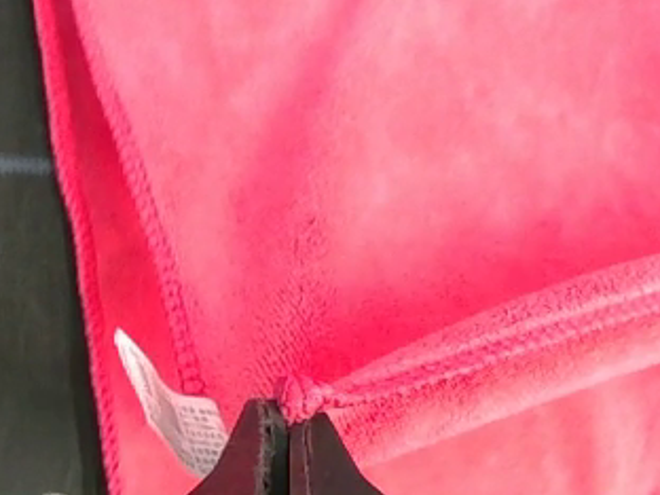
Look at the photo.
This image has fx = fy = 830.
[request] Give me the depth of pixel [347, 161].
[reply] Looking through the camera, pixel [347, 161] is about 271 mm away.
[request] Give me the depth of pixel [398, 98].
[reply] Looking through the camera, pixel [398, 98] is about 288 mm away.
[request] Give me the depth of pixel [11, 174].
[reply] Looking through the camera, pixel [11, 174] is about 230 mm away.
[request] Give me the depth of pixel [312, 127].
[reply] Looking through the camera, pixel [312, 127] is about 268 mm away.
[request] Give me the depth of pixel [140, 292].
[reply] Looking through the camera, pixel [140, 292] is about 230 mm away.
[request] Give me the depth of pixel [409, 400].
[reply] Looking through the camera, pixel [409, 400] is about 171 mm away.
